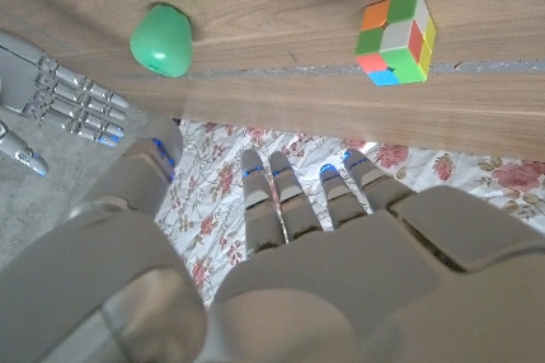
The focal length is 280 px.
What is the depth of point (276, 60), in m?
0.403
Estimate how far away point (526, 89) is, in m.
0.304
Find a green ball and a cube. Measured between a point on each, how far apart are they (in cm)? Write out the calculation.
Green ball: at (160, 36), depth ~ 32.9 cm
Cube: at (398, 32), depth ~ 22.8 cm
Gap in the image plane ~ 24.3 cm
Depth gap = 32.9 - 22.8 = 10.1 cm
Straight-line distance = sqrt(gap in the image plane**2 + depth gap**2) = sqrt(24.3**2 + 10.1**2) = 26.3 cm
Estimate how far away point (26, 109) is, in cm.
37.2
